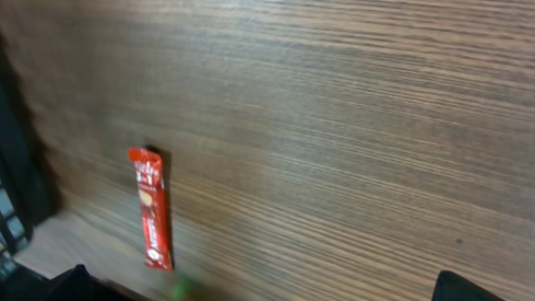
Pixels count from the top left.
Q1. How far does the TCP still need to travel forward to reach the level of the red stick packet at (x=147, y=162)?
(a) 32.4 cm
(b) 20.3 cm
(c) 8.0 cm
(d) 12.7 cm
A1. (b) 20.3 cm

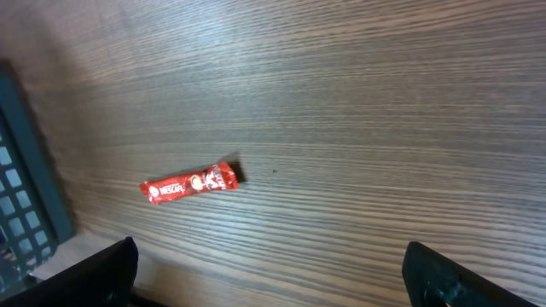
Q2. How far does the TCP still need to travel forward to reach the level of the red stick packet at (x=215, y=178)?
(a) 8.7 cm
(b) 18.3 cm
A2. (b) 18.3 cm

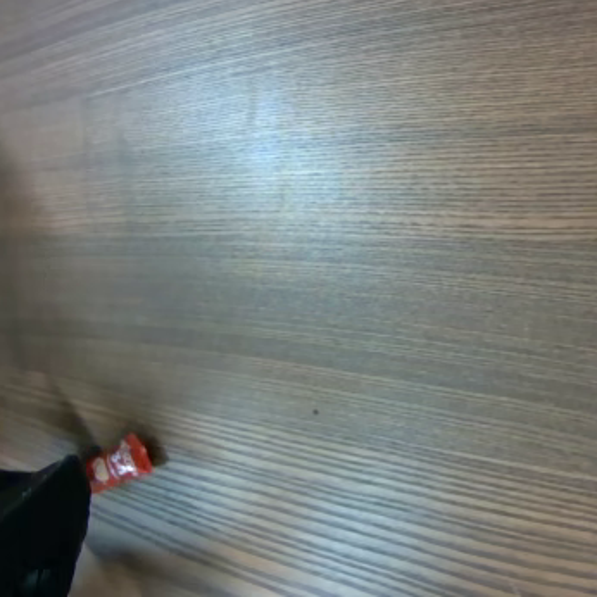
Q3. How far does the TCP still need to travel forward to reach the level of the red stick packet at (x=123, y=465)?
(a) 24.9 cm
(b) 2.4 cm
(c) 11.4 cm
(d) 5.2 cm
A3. (a) 24.9 cm

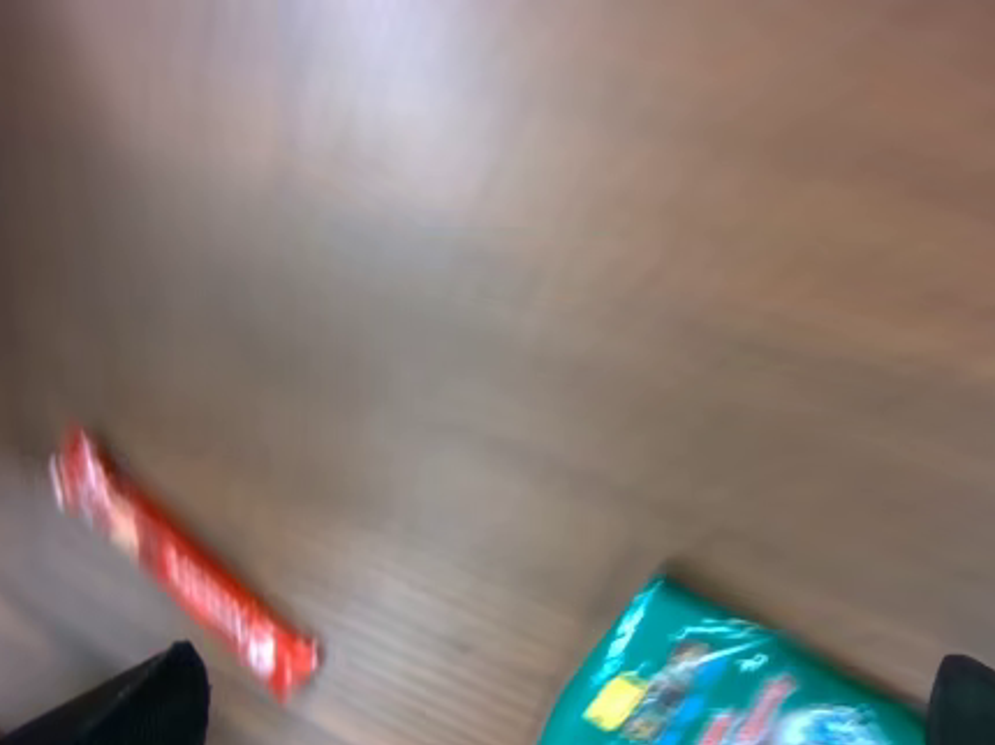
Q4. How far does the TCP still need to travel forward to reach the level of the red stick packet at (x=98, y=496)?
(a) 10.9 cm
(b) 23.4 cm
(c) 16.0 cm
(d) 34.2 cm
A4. (b) 23.4 cm

